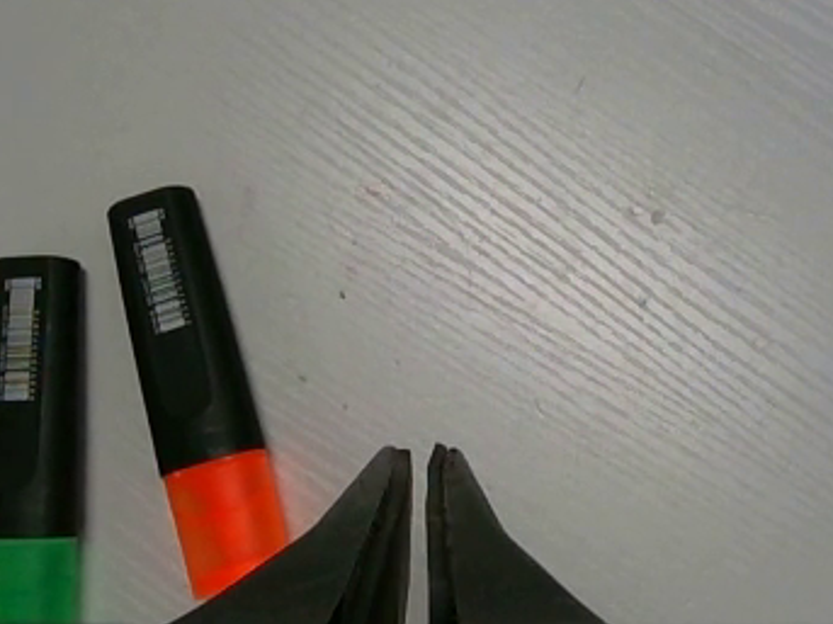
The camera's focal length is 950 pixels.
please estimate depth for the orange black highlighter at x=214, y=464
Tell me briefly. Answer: Around 9 in.
